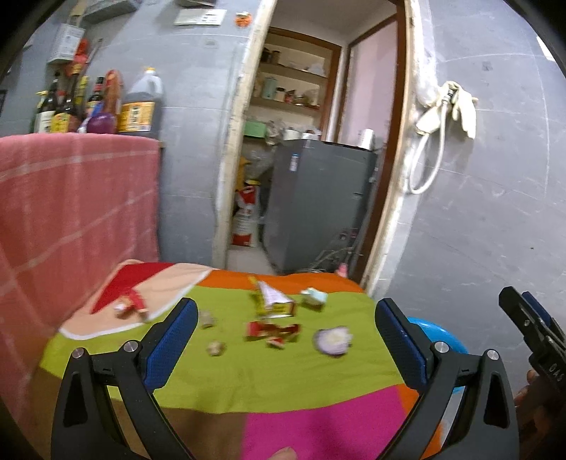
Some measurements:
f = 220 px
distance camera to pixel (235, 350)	23.7 cm
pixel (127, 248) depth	38.9 cm
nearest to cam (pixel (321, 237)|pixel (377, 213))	pixel (377, 213)
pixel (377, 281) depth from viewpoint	100.5 cm
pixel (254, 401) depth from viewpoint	16.8 cm
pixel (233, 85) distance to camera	55.8 cm
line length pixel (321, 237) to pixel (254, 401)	112.9 cm
